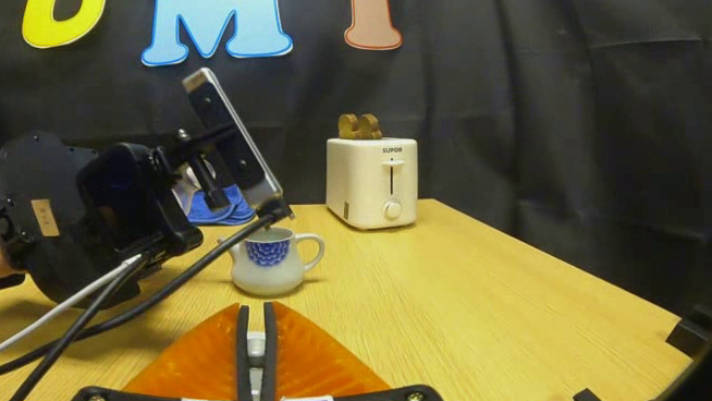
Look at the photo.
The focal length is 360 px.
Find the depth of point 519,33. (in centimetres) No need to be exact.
68 centimetres

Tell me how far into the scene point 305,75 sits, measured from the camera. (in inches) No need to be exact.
27 inches

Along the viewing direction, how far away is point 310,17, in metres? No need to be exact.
0.67 metres

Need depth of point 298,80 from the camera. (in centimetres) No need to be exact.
69 centimetres

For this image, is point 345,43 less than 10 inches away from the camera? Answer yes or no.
No

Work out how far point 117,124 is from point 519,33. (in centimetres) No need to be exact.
97 centimetres

